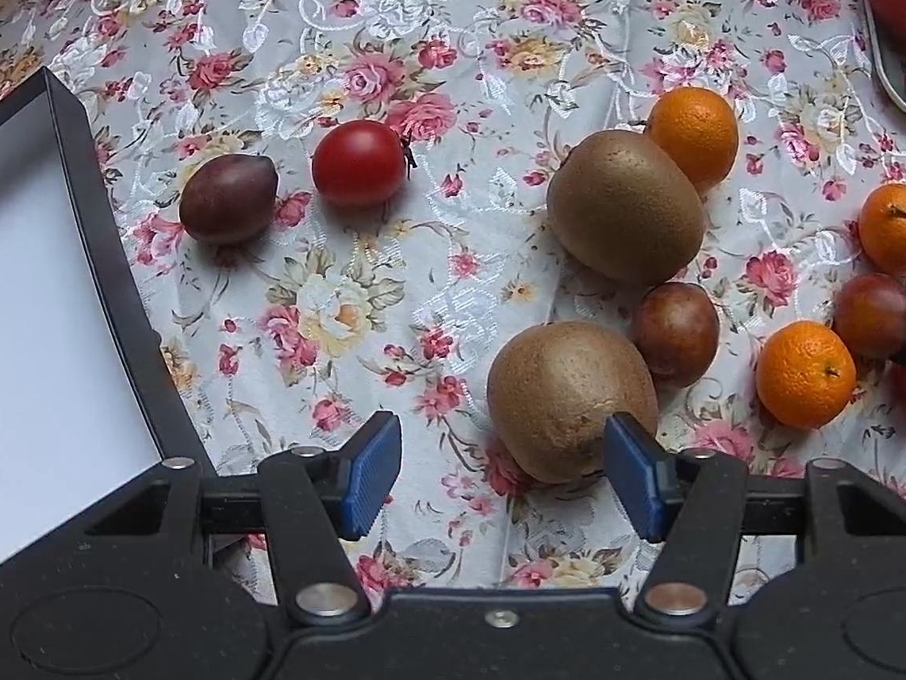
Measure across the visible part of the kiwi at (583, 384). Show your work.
Real size ~ 5.1 cm
Edge pixels: (501, 438), (637, 350)
Size in the image = sqrt((637 - 501)**2 + (438 - 350)**2) = 162 px
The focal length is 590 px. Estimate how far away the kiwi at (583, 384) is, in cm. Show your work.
Depth = focal length * real size / size in the image = 590 * 5.1 / 162 = 18.6 cm
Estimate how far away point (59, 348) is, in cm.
19.9
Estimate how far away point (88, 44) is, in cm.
24.4
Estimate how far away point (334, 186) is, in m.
0.21
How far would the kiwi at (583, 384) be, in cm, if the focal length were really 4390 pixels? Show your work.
Depth = focal length * real size / size in the image = 4390 * 5.1 / 162 = 138.2 cm
